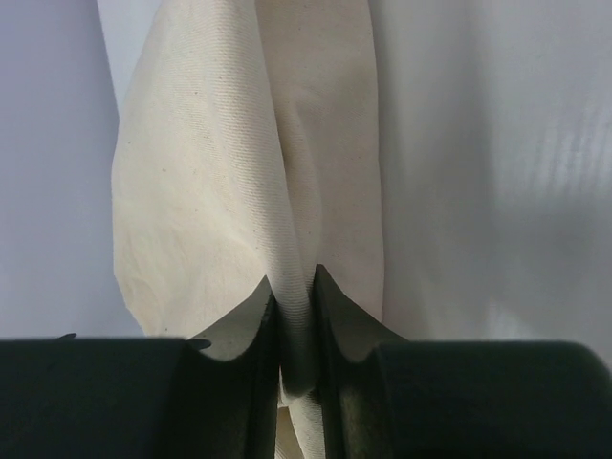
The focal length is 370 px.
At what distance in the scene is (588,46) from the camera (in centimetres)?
9.0

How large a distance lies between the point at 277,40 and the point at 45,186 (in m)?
0.62

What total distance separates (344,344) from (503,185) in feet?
0.25

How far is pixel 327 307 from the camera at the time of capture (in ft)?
0.33

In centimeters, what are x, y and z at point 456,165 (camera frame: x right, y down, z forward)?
(5.3, -2.1, 12.7)

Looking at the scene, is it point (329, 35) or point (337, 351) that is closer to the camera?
point (337, 351)

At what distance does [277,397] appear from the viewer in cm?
10.2

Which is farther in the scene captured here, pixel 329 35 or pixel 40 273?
pixel 40 273

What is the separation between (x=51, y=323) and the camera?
25.25 inches

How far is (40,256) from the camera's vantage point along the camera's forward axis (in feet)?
2.00

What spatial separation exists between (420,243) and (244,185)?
0.08 meters

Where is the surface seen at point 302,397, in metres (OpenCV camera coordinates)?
(0.000, 0.052, 0.112)

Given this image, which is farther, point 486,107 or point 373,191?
point 373,191

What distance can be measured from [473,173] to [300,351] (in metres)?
0.08

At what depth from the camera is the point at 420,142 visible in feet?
0.45

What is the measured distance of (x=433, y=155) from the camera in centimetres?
13.4

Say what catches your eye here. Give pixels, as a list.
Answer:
- cloth (210,173)

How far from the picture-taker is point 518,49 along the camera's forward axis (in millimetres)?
103
